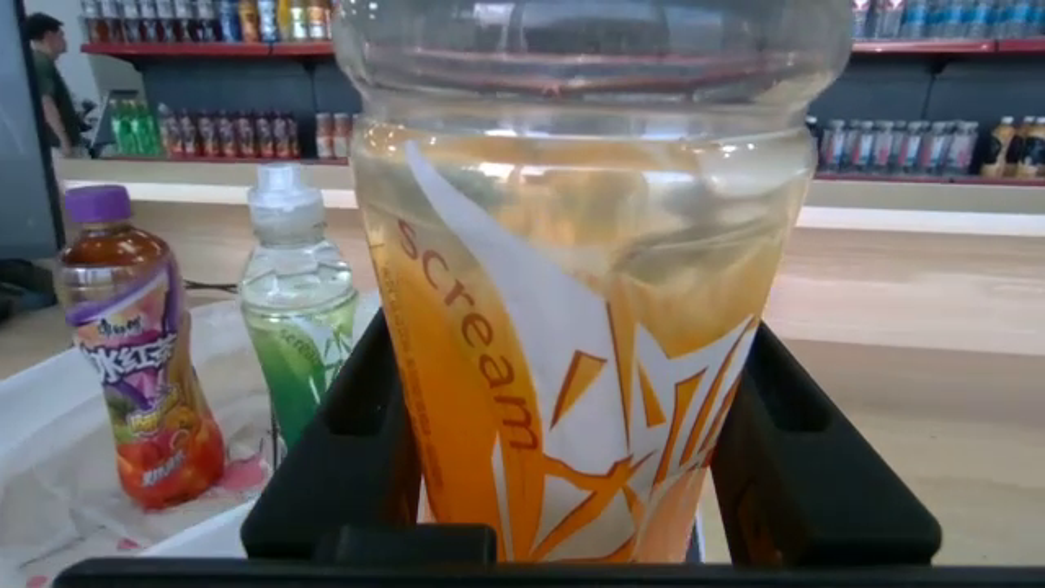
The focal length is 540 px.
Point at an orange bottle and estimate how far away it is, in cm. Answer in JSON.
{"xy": [121, 293], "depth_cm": 30.9}
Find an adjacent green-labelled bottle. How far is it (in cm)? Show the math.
Location: (299, 296)
Edges: (244, 316), (352, 284)
Size in pixels = √((352 - 244)² + (316 - 284)²) = 113 px
Physical size ≈ 6.2 cm
Depth = focal length × physical size / size in pixels = 540 × 6.2 / 113 = 29.6 cm
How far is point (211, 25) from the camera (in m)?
1.763
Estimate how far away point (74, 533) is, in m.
0.348
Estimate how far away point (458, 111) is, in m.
0.064
